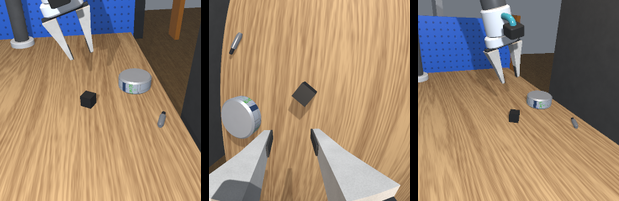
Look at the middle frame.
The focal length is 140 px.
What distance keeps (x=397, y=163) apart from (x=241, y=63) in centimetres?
40.0

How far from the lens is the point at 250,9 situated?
0.222 m

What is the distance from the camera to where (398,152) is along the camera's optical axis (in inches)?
9.50

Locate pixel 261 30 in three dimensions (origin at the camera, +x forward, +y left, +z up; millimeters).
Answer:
(230, 89, 134)

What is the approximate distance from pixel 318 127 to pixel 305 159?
8.0 cm

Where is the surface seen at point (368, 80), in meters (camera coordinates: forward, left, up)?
(0.224, -0.103, 0.034)

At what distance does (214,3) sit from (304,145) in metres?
0.721

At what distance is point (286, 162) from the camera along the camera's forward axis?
0.280 m

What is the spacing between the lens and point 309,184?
28.6cm

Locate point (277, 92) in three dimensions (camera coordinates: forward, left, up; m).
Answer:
(0.250, 0.058, 0.015)

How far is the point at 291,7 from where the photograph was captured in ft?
0.700

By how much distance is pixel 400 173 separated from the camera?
0.250 meters

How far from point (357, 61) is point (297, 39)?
0.359ft

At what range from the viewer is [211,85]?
0.559 m

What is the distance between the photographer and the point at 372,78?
0.222m

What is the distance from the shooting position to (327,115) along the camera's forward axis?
0.809 feet

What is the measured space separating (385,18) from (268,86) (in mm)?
255

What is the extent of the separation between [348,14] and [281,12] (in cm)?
12.3
